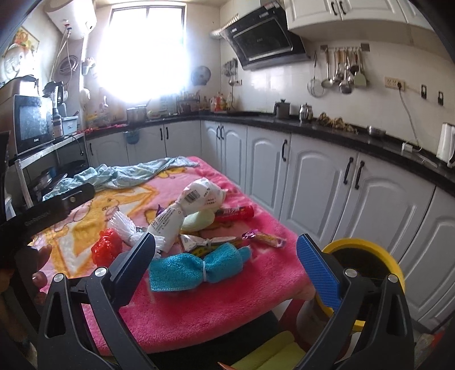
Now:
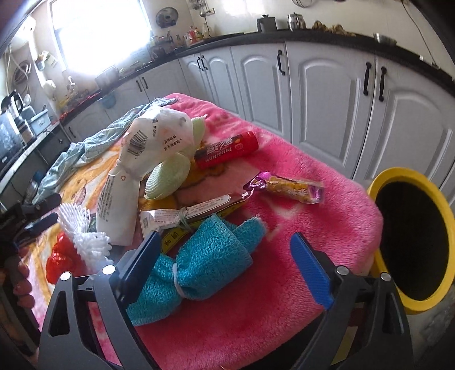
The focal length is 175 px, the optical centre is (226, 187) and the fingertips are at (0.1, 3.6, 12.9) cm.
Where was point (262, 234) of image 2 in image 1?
[250, 255]
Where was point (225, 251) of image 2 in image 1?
[232, 256]
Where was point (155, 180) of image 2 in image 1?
[192, 220]
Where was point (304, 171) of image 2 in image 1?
[277, 232]
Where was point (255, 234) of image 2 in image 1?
[247, 254]
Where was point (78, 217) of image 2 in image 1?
[130, 225]
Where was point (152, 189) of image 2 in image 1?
[188, 224]
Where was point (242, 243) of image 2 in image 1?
[241, 255]
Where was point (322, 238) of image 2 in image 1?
[280, 265]
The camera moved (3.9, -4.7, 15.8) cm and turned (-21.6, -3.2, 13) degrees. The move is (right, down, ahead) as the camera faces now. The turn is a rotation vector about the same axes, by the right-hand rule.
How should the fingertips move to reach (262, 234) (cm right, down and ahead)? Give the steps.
In image 1: (250, 255)
Lens distortion: too large to triangulate
Estimated depth ≈ 14.3 cm
Right of the camera ≈ 3.1 cm
Down from the camera ≈ 4.0 cm
From the fingertips = (right, down, depth) - fingertips = (3.1, 4.0, 14.3) - (0.1, 3.6, 12.9) = (3.0, 0.4, 1.4) cm
Between the fingers? maybe
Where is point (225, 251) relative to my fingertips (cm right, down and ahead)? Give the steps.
In image 1: (232, 256)
Lens distortion: too large to triangulate
Estimated depth ≈ 12.4 cm
Right of the camera ≈ -0.1 cm
Down from the camera ≈ 4.8 cm
From the fingertips = (right, down, depth) - fingertips = (-0.1, 4.8, 12.4) - (0.1, 3.6, 12.9) = (-0.2, 1.2, -0.5) cm
Between the fingers? yes
